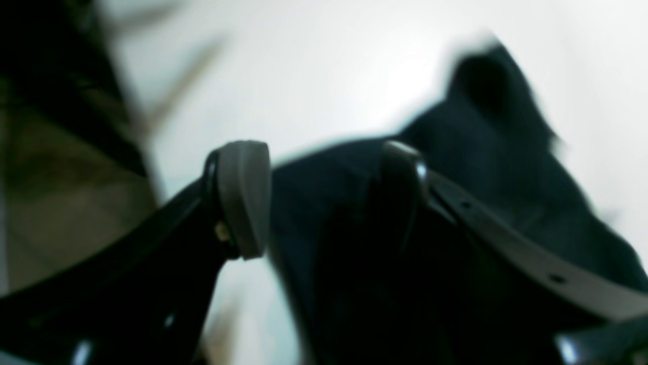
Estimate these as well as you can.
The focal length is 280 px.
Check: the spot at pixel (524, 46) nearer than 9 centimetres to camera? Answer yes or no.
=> no
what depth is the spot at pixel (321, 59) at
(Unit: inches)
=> approximately 9.6 inches
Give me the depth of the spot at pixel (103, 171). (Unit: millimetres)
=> approximately 1175 millimetres
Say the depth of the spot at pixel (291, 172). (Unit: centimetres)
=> approximately 18.6 centimetres
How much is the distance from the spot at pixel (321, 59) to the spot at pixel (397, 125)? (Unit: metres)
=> approximately 0.091 metres
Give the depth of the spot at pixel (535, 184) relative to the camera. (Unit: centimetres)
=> approximately 18.2 centimetres
